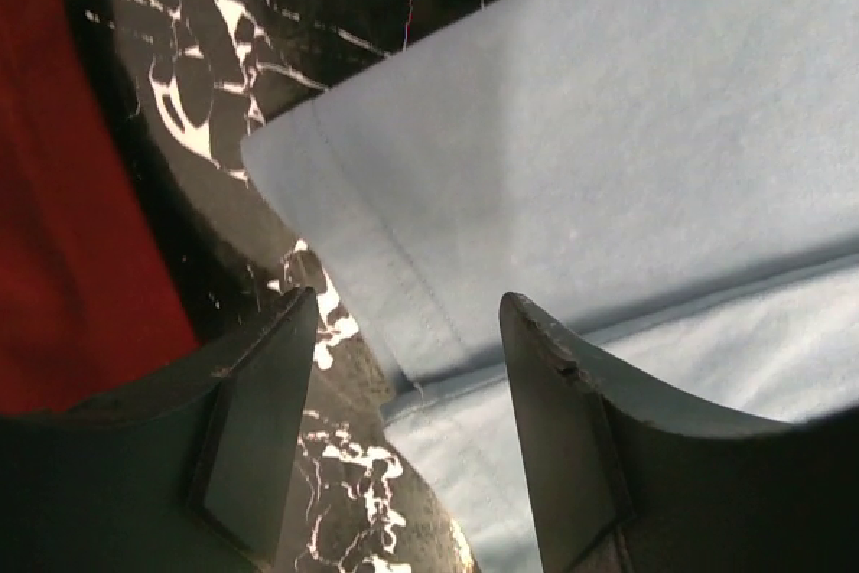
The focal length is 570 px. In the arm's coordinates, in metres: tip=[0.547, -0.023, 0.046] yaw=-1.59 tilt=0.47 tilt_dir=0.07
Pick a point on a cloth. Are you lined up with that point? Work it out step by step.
Cloth: at (68, 312)
Going straight down, the gripper lands at: (412, 266)
Offset right in the image: about -0.091 m
Offset up in the image: about -0.005 m
Image right, in the arm's axes = (cos(yaw), sin(yaw)) = (cos(-1.59), sin(-1.59)) = (-0.019, -1.000)
Image up, in the arm's axes = (-sin(yaw), cos(yaw)) = (1.000, -0.019)
Move = offset right * image right + offset up * image up = -0.091 * (-0.019, -1.000) + (-0.005) * (1.000, -0.019) = (-0.003, 0.091) m
New position = tip + move = (0.547, -0.023) + (-0.003, 0.091) = (0.544, 0.068) m
Distance to move = sqrt((-0.003)^2 + 0.091^2) = 0.091 m
Lined up (within 0.02 m)? 0.091 >= 0.02, so no
